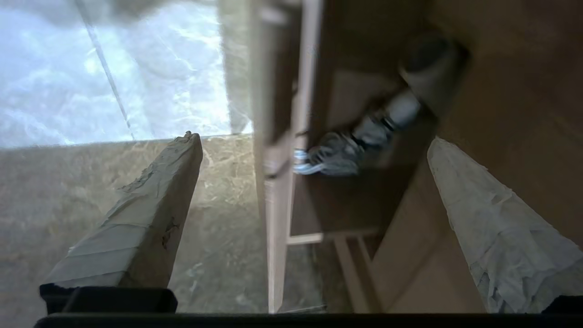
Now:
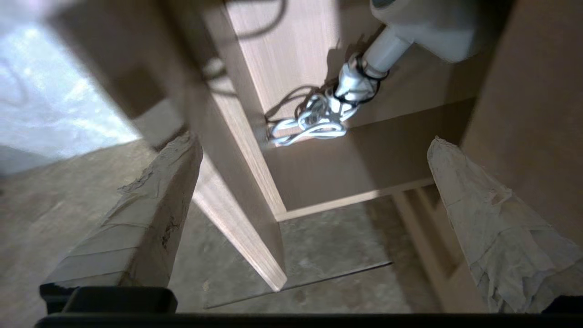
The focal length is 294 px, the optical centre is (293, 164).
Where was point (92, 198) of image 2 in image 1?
[8, 197]
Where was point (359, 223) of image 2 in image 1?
[300, 265]
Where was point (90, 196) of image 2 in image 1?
[6, 194]
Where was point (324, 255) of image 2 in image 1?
[262, 292]
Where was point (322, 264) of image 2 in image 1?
[258, 302]
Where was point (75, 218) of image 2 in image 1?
out of view
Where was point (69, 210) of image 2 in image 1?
out of view
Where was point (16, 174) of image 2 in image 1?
out of view
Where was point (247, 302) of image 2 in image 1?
out of view
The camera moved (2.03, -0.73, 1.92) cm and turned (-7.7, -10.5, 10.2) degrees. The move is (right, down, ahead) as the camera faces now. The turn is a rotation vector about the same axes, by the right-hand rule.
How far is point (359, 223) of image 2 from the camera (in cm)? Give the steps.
Same point in image 1: (300, 265)
Lens distortion: small
Without the rotation = (300, 265) rotated by (7.7, 10.5, -10.2) degrees = (368, 217)
Disparity in x = 368 - 359 = 9 px, too small to triangulate
Estimated depth ~ 53.3 cm
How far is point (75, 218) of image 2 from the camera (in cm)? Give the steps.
Same point in image 1: out of view, so can't triangulate
Estimated depth ~ 69.2 cm
